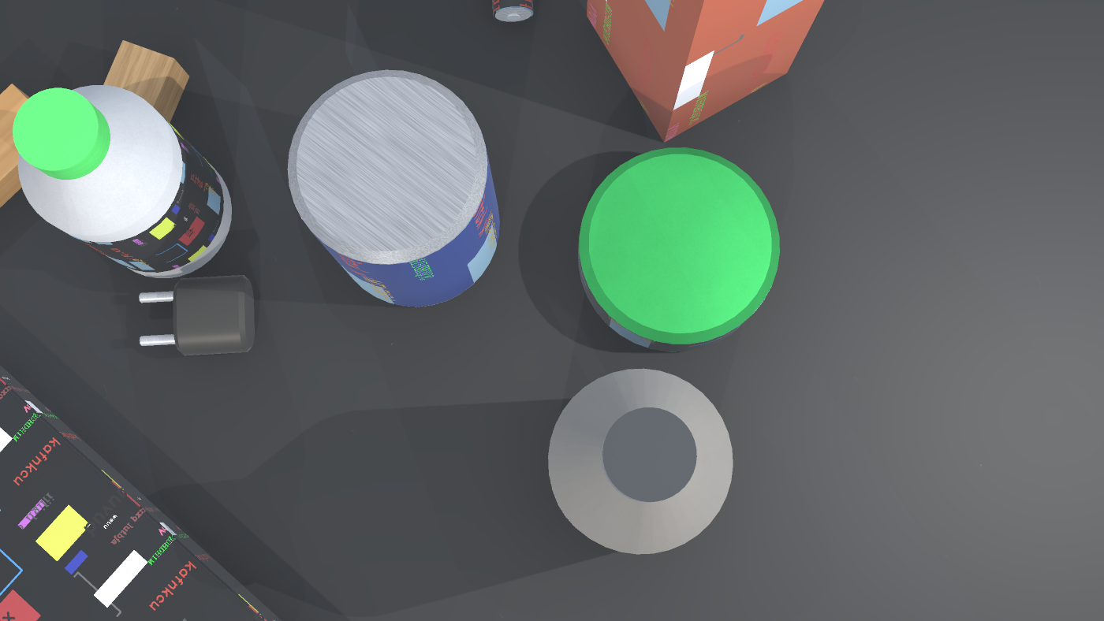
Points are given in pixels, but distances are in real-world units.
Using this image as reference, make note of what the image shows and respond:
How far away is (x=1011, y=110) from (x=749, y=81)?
12.4 cm

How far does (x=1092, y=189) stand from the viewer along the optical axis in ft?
1.971

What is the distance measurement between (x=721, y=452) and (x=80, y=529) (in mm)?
275

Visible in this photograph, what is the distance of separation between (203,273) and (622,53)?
210 mm

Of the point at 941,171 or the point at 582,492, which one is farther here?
the point at 941,171

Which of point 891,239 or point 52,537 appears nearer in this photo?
point 52,537

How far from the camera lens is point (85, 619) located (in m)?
0.553

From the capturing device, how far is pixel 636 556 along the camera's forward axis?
0.578 metres

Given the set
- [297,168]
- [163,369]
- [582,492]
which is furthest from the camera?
[163,369]

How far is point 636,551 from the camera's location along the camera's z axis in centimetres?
46.7

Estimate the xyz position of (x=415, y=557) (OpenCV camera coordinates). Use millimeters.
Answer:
(-59, 107, 578)

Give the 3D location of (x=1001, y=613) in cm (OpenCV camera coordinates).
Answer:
(19.3, 13.0, 57.3)

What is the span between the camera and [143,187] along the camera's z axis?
1.640ft

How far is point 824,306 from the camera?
0.594m

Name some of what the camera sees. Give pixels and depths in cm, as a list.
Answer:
- can [397,186]: 49.0 cm
- plug [207,315]: 57.2 cm

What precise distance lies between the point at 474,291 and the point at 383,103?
0.125 meters

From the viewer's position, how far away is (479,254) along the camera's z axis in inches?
21.89

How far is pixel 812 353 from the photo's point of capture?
590 millimetres
